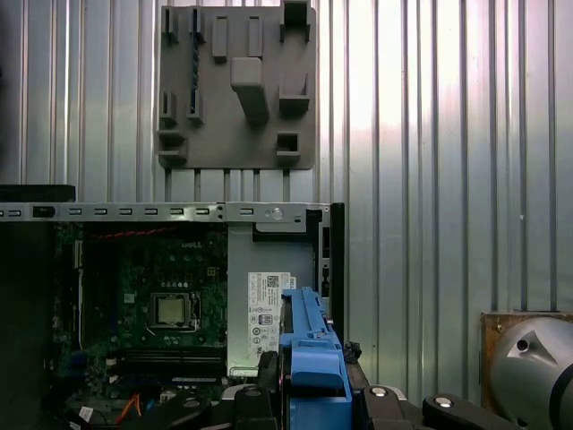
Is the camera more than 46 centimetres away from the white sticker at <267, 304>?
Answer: No
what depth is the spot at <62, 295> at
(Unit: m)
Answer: 0.451 metres
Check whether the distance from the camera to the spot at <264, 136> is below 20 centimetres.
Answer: No
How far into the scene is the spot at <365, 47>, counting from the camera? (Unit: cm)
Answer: 47.6 centimetres
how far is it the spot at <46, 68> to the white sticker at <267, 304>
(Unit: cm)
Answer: 44.8 centimetres
